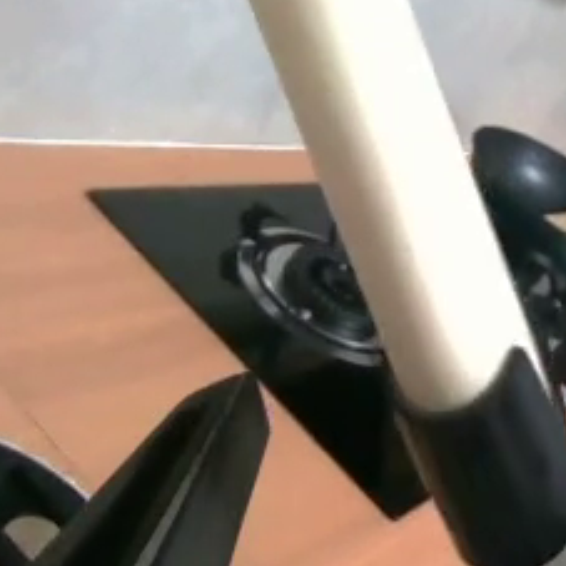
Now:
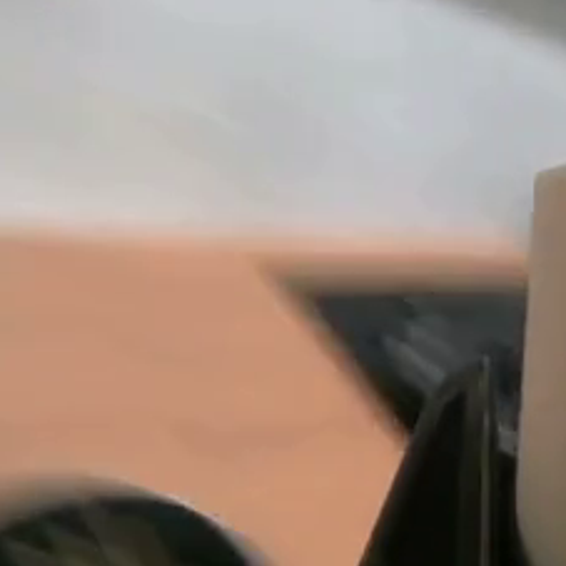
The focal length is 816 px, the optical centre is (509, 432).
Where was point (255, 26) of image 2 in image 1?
out of view
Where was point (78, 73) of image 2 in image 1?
out of view
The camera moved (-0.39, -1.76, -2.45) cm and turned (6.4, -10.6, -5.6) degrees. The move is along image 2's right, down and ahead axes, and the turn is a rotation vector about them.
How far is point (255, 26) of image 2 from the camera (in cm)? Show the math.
Same point in image 1: out of view, so can't triangulate
Depth ≈ 69.4 cm
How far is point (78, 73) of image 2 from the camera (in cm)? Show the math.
Same point in image 1: out of view, so can't triangulate
Depth ≈ 63.6 cm
